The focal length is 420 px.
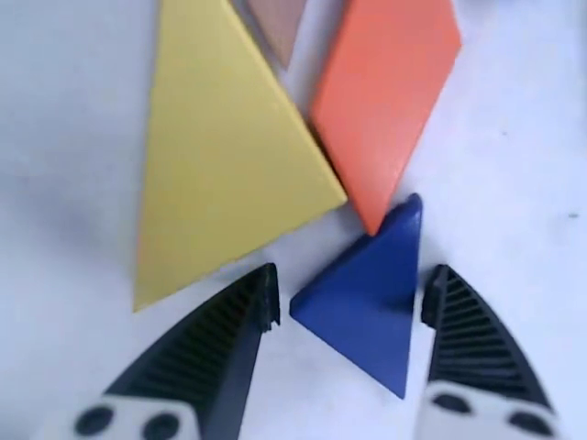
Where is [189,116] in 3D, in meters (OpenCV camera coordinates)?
(-0.023, -0.022, 0.095)

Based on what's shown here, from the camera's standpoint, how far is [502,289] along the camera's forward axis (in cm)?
12.5

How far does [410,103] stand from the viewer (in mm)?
93

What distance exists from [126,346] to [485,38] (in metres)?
0.14

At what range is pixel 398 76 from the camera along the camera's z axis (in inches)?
3.53

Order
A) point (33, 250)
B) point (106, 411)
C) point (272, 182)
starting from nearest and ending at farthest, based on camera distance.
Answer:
point (106, 411), point (272, 182), point (33, 250)

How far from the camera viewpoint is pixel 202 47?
0.287 ft

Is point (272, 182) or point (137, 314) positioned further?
point (137, 314)

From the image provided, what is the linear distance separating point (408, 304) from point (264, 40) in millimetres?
81

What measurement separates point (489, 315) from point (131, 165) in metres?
0.10

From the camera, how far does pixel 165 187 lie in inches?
4.09

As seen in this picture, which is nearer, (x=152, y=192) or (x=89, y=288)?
(x=152, y=192)

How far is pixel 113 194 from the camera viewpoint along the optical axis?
116 millimetres

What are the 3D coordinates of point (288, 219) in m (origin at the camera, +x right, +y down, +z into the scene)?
(0.000, 0.001, 0.104)

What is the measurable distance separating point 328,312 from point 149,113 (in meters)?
0.07

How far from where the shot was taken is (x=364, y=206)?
102 millimetres

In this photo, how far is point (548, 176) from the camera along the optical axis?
109 millimetres

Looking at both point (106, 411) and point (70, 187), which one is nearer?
point (106, 411)

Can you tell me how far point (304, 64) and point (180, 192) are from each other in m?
0.04

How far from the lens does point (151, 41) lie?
0.10 metres

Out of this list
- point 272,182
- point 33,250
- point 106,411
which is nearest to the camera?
point 106,411

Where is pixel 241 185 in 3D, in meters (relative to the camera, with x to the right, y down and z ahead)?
(-0.011, -0.007, 0.101)

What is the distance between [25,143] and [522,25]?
12.6 cm
